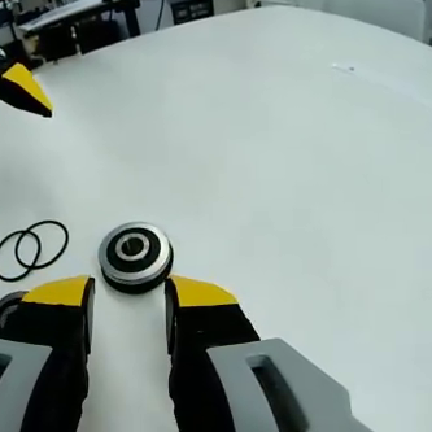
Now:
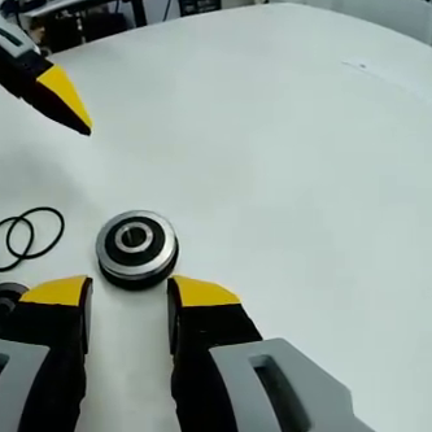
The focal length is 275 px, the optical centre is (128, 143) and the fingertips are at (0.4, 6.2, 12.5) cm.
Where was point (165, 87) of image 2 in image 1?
[157, 99]
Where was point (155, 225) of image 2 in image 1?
[151, 234]
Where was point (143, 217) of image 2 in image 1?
[140, 228]
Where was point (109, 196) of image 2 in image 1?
[108, 208]
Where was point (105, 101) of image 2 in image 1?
[100, 114]
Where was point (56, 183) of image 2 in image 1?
[56, 195]
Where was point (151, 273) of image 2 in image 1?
[149, 278]
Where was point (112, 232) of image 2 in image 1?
[113, 242]
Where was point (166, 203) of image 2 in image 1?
[160, 212]
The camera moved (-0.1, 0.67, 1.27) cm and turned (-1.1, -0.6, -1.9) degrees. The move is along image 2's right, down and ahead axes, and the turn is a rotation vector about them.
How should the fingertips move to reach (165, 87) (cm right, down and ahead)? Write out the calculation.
In image 1: (157, 99)
Lens distortion: small
Without the rotation = (157, 99) rotated by (1.1, 0.6, 1.9) degrees = (162, 95)
Disparity in y = 95 - 87 = 8 px, too small to triangulate
Estimated depth ~ 31.6 cm
Right of the camera = (x - centre x) * depth / focal length = (165 - 128) * 31.6 / 275 = 4.3 cm
Down from the camera = (y - centre y) * depth / focal length = (87 - 143) * 31.6 / 275 = -6.4 cm
Offset = (right, down, depth) - fingertips = (4.3, -6.4, 31.6) - (0.4, 6.2, 12.5) = (3.9, -12.6, 19.1) cm
Between the fingers? no
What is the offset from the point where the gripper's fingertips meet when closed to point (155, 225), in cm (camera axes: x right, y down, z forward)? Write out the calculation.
In image 1: (151, 234)
Lens distortion: small
Without the rotation = (151, 234) rotated by (1.1, 0.6, 1.9) degrees = (151, 229)
Disparity in x = 151 - 155 = -4 px, too small to triangulate
Estimated depth ~ 13.7 cm
Right of the camera = (x - centre x) * depth / focal length = (155 - 128) * 13.7 / 275 = 1.3 cm
Down from the camera = (y - centre y) * depth / focal length = (225 - 143) * 13.7 / 275 = 4.1 cm
Offset = (right, down, depth) - fingertips = (1.3, 4.1, 13.7) - (0.4, 6.2, 12.5) = (0.9, -2.1, 1.2) cm
Between the fingers? no
